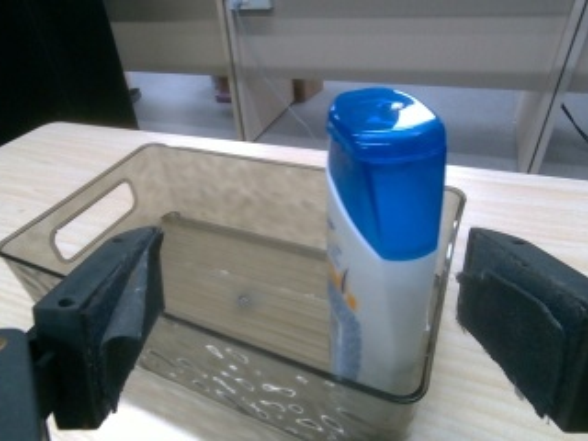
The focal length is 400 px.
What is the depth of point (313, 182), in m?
0.30
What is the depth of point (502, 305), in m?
0.08
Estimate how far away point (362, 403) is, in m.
0.16
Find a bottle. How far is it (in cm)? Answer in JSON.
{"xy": [381, 228], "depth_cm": 12.3}
